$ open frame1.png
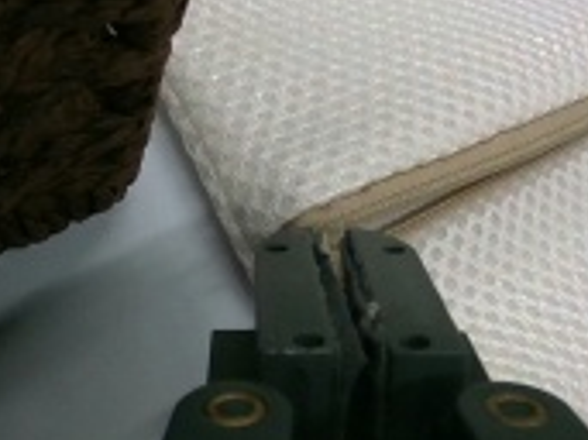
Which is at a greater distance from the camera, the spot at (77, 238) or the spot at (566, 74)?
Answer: The spot at (566, 74)
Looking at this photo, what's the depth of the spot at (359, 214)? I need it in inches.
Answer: Approx. 5.0 inches
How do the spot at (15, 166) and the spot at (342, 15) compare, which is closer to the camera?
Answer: The spot at (15, 166)
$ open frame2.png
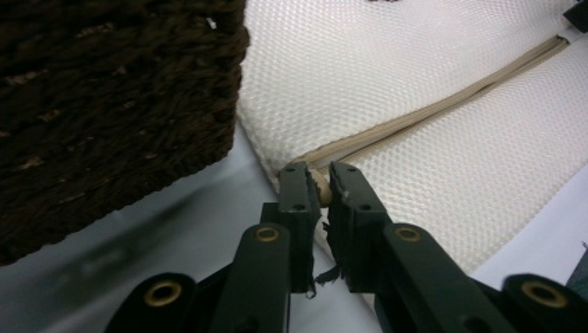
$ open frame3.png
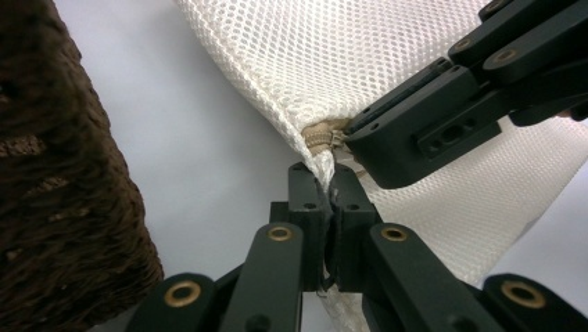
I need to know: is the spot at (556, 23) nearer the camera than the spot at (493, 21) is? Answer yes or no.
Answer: Yes
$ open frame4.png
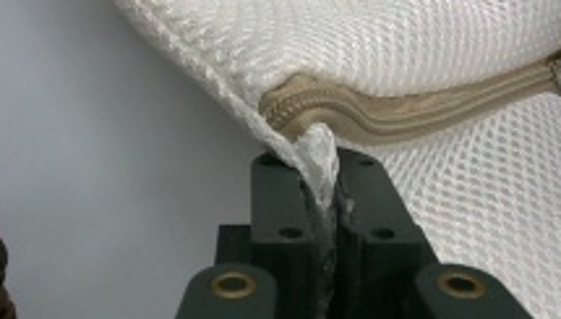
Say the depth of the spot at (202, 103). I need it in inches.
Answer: Approx. 8.5 inches
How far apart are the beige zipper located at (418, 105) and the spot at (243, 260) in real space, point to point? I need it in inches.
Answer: Approx. 3.0 inches
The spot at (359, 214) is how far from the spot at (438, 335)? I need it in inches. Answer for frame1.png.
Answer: Approx. 1.9 inches
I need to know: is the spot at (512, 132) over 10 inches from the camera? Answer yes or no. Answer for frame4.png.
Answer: No
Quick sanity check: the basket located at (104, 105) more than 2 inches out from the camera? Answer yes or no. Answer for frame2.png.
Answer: Yes
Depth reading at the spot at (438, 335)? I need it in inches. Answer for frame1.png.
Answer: Approx. 3.2 inches
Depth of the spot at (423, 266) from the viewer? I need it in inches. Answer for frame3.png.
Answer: Approx. 2.3 inches
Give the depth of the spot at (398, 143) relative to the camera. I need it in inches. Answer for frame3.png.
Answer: Approx. 3.0 inches
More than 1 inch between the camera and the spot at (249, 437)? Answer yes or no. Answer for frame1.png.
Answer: Yes
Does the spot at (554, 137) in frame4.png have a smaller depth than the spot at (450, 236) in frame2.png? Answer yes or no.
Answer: No
